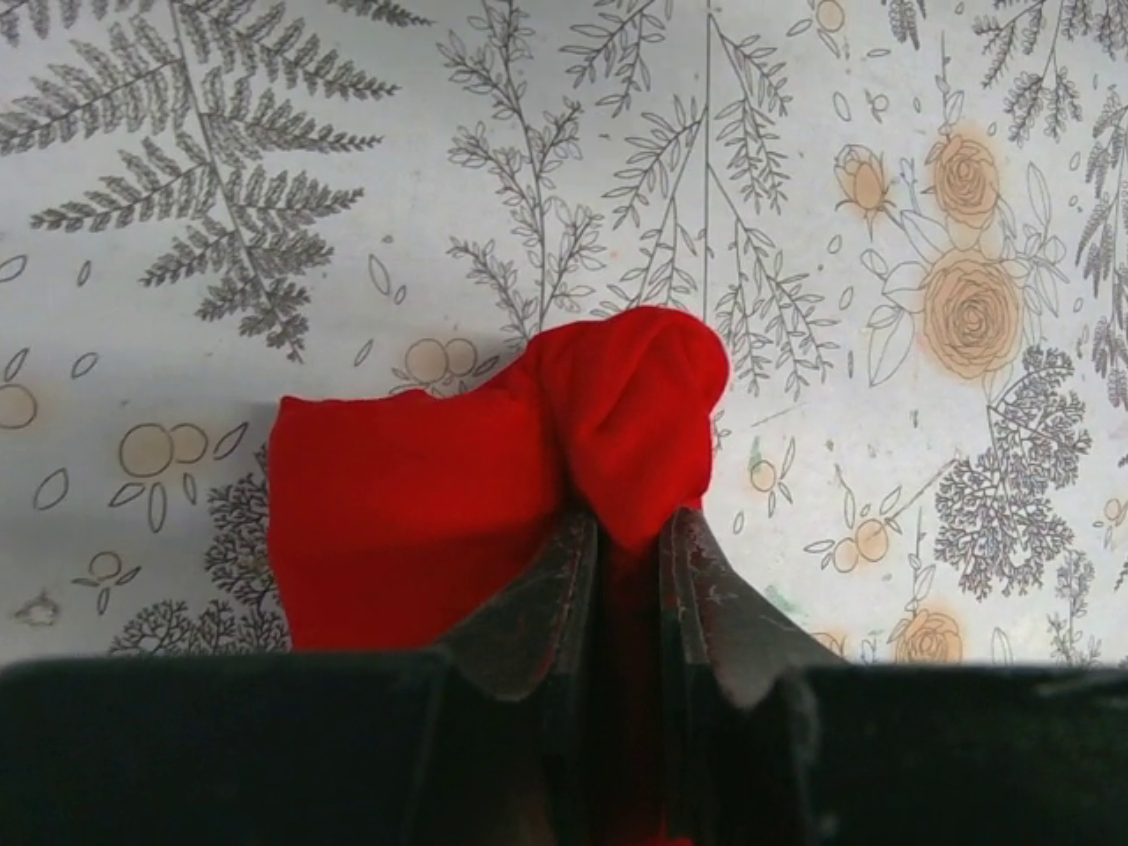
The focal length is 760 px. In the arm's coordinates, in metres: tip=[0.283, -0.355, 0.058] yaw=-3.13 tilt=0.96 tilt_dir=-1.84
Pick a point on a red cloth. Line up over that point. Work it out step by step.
Red cloth: at (420, 483)
Where the gripper would land: (578, 510)
Gap right in the image ≈ -0.042 m
Gap up in the image ≈ 0.009 m
Image right, in the arm's axes = (cos(yaw), sin(yaw)) = (cos(-3.13), sin(-3.13)) = (-1.000, -0.012)
Image up, in the arm's axes = (-sin(yaw), cos(yaw)) = (0.012, -1.000)
Move = gap right × image right + gap up × image up = -0.042 × (-1.000, -0.012) + 0.009 × (0.012, -1.000) = (0.042, -0.008) m
Goal = tip + move = (0.283, -0.355) + (0.042, -0.008) = (0.325, -0.363) m
Length of the move = √(0.042² + (-0.008)²) = 0.043 m
Already lined up (within 0.02 m)? 0.043 ≥ 0.02, so no
